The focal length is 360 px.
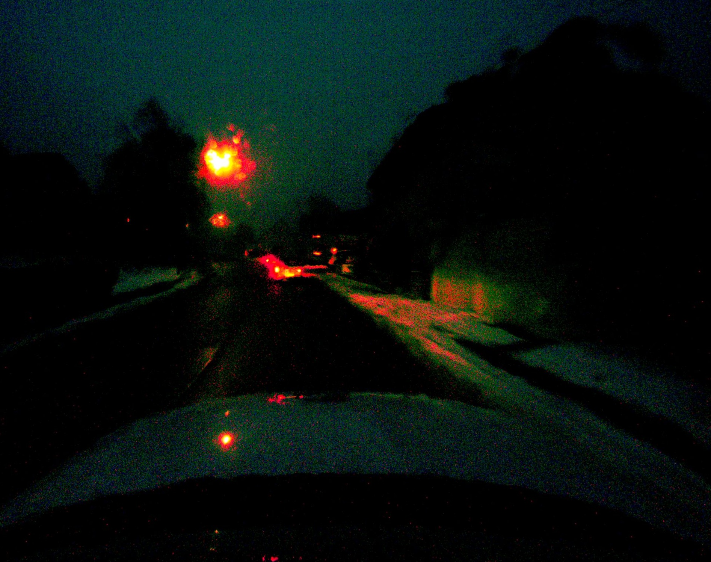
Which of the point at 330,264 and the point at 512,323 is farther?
the point at 330,264

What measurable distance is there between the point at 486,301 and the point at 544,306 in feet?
6.40

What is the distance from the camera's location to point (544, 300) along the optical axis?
6.93 metres

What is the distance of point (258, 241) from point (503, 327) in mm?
67896

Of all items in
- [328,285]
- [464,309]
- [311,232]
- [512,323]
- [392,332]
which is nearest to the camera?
[392,332]

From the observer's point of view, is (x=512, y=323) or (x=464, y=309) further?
(x=464, y=309)

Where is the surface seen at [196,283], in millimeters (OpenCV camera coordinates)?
(-8123, 168, 17971)

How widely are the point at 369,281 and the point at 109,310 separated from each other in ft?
37.7

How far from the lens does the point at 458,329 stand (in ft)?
24.8

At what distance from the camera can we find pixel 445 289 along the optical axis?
36.4ft

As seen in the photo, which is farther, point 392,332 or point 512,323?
point 512,323

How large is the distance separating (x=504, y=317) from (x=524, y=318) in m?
0.70

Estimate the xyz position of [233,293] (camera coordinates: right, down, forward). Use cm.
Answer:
(-488, 51, 1425)

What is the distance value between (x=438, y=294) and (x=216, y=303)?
705cm

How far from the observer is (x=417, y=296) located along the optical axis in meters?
11.9

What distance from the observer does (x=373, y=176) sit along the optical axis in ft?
74.3

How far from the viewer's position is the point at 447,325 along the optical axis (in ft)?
26.2

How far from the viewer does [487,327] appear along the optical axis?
295 inches

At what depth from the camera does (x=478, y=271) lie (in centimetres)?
901

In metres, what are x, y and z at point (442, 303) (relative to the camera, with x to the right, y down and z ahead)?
(2.48, 0.63, 10.87)

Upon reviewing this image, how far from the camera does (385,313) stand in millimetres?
9262

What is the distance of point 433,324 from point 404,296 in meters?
4.77

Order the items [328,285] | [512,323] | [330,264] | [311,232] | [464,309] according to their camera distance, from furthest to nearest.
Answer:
[311,232], [330,264], [328,285], [464,309], [512,323]
